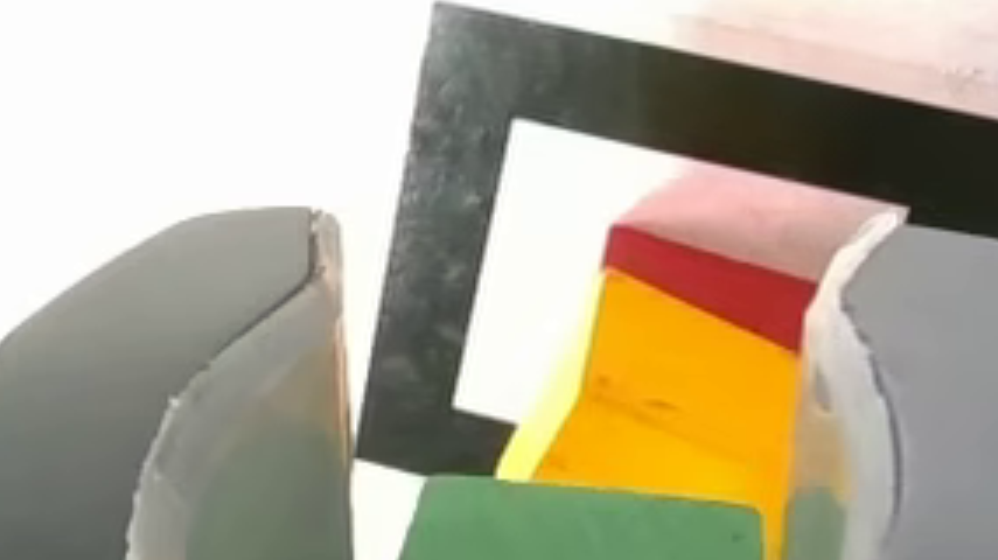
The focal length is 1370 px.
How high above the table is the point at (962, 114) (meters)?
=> 0.00 m
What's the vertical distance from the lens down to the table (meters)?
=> 0.24 m
